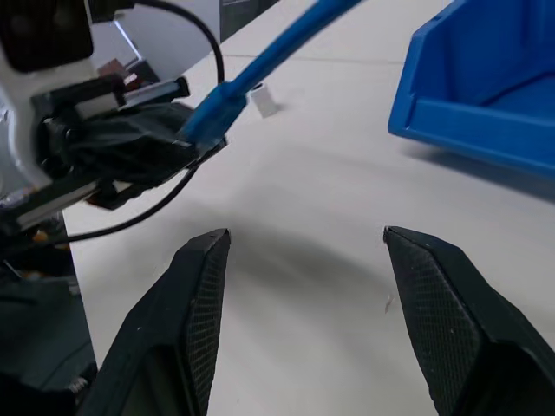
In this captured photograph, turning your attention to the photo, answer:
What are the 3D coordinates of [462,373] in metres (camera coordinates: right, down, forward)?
(0.035, 0.030, 0.062)

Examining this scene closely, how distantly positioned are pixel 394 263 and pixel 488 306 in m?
0.038

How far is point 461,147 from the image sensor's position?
0.197m

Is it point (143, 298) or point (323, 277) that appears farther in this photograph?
point (323, 277)

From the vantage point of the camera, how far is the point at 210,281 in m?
0.075

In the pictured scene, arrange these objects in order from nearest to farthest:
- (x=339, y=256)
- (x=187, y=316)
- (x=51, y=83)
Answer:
(x=187, y=316), (x=51, y=83), (x=339, y=256)

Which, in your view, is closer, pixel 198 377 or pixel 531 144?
pixel 198 377

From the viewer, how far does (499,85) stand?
25.6 centimetres

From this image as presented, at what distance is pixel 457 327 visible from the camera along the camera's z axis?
0.207 ft

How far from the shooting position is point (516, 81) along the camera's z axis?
0.256m

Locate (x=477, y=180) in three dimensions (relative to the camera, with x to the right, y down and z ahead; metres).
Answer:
(0.129, -0.018, 0.214)

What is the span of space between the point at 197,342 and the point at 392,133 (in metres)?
0.209

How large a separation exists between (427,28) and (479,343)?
22.0cm

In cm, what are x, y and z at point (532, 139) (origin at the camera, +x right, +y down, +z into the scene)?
(12.8, -3.4, 16.7)

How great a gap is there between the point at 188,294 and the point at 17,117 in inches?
5.75

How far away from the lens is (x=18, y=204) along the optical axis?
0.140m

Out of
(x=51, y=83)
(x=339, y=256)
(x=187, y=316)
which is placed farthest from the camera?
(x=339, y=256)

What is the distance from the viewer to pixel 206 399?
0.071 meters

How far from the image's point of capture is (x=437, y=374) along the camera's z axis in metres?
0.071

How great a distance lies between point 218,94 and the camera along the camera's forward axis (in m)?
0.105

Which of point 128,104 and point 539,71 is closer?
point 128,104

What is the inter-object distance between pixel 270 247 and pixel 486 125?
0.155m
